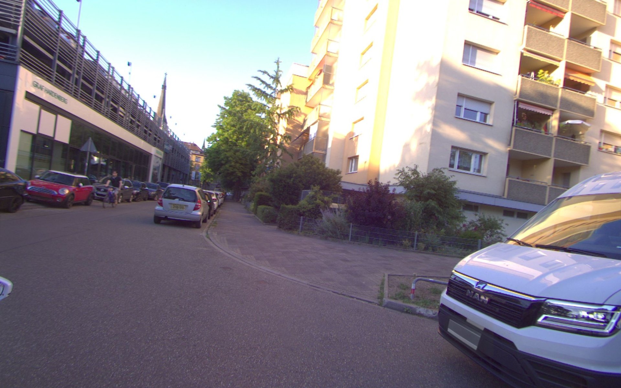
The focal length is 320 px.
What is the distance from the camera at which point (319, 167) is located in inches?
740

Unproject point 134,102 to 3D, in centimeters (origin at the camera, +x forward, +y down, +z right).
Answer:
(3325, -1006, -1852)

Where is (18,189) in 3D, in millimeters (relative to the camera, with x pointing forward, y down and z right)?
(10427, -397, -9573)

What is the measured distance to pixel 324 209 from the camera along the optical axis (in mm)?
14489

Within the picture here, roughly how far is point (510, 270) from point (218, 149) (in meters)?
49.0

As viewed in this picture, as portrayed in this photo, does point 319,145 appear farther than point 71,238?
Yes

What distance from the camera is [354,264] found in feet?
28.3

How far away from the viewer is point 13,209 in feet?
34.5

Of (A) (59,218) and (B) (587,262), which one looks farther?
(A) (59,218)

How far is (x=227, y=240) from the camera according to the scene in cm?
1063

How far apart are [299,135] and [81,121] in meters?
18.7

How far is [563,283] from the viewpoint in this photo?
2.57 m

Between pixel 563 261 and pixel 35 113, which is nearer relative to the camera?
pixel 563 261

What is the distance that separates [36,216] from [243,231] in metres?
6.80

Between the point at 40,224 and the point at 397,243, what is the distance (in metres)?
11.4

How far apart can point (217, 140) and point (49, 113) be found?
123 ft

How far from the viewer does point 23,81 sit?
15.1 meters

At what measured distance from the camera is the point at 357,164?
27489mm

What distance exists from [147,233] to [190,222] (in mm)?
2738

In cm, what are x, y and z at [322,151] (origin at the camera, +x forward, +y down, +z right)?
(2779, -428, 97)

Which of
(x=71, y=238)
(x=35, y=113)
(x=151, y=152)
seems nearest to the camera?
(x=71, y=238)

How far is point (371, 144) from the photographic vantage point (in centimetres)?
2184

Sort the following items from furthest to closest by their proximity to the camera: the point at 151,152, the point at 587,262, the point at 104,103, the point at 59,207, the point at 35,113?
the point at 151,152
the point at 104,103
the point at 35,113
the point at 59,207
the point at 587,262
